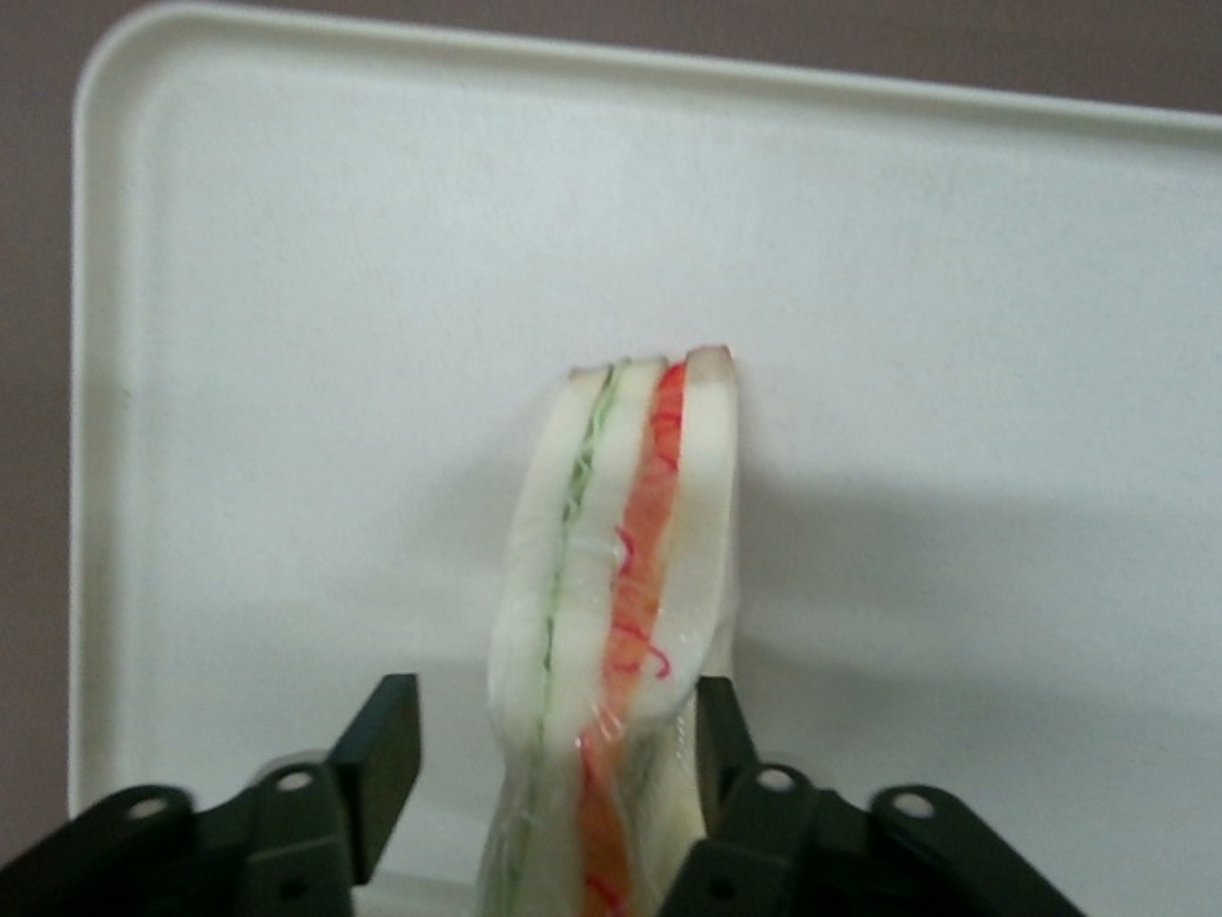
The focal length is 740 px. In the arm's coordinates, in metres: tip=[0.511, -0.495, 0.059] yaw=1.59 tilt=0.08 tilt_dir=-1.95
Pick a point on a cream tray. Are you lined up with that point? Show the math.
Cream tray: at (287, 287)
Where the gripper would land: (561, 705)
Error right in the picture ≈ -0.084 m
Error up in the picture ≈ 0.098 m
Picture right, in the arm's axes = (cos(yaw), sin(yaw)) = (cos(1.59), sin(1.59)) = (-0.019, 1.000)
Picture up, in the arm's axes = (-sin(yaw), cos(yaw)) = (-1.000, -0.019)
Move = error right × picture right + error up × picture up = -0.084 × (-0.019, 1.000) + 0.098 × (-1.000, -0.019) = (-0.096, -0.086) m
New position = tip + move = (0.511, -0.495) + (-0.096, -0.086) = (0.415, -0.581) m
Length of the move = √((-0.096)² + (-0.086)²) = 0.129 m
Lined up (within 0.02 m)? 0.129 ≥ 0.02, so no
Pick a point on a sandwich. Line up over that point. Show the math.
Sandwich: at (621, 553)
Where the gripper would land: (561, 705)
Error right in the picture ≈ 0.014 m
Error up in the picture ≈ 0.035 m
Picture right, in the arm's axes = (cos(yaw), sin(yaw)) = (cos(1.59), sin(1.59)) = (-0.019, 1.000)
Picture up, in the arm's axes = (-sin(yaw), cos(yaw)) = (-1.000, -0.019)
Move = error right × picture right + error up × picture up = 0.014 × (-0.019, 1.000) + 0.035 × (-1.000, -0.019) = (-0.035, 0.013) m
New position = tip + move = (0.511, -0.495) + (-0.035, 0.013) = (0.476, -0.482) m
Length of the move = √((-0.035)² + 0.013²) = 0.037 m
Lined up to begin with (within 0.02 m)? 0.037 ≥ 0.02, so no
